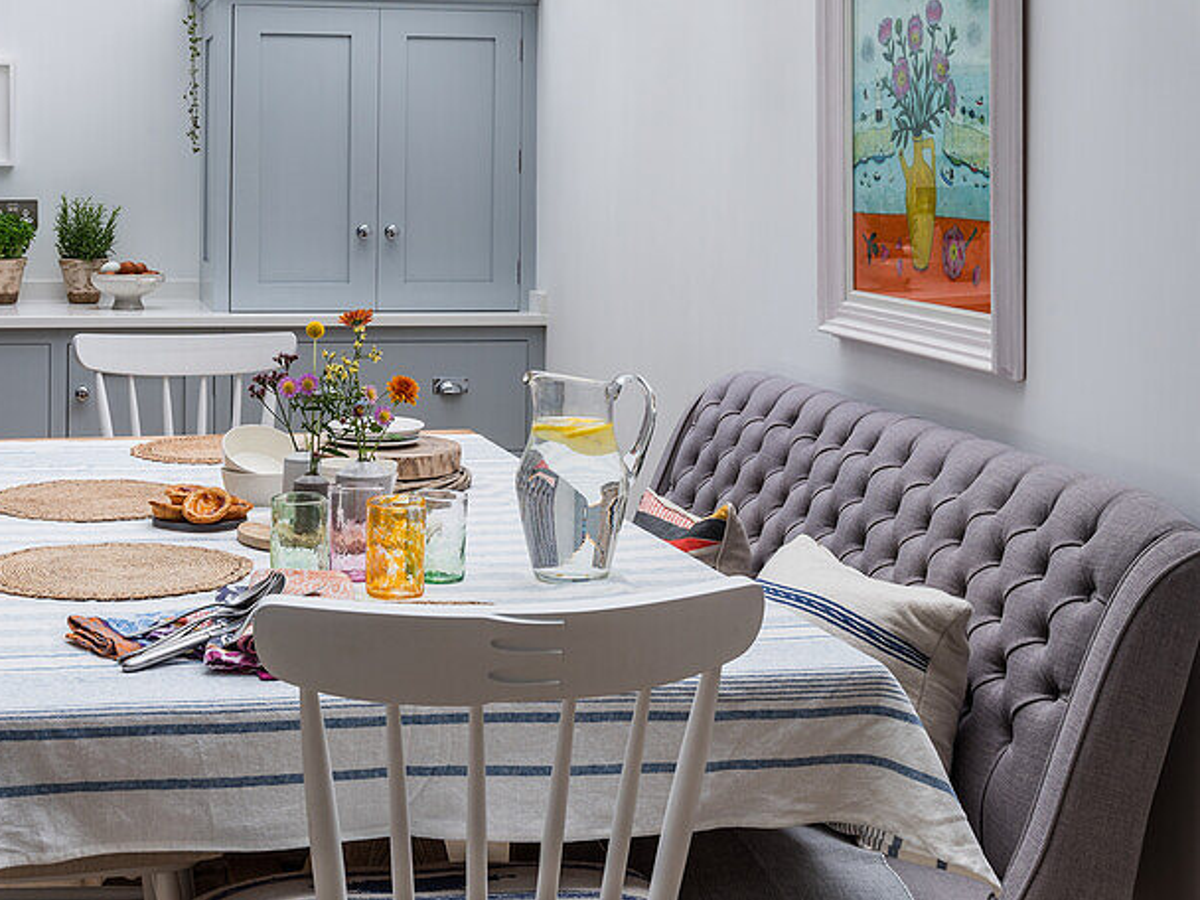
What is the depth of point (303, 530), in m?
2.39
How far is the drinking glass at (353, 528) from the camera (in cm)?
239.8
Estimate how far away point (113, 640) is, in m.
2.08
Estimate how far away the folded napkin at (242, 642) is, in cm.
223.5
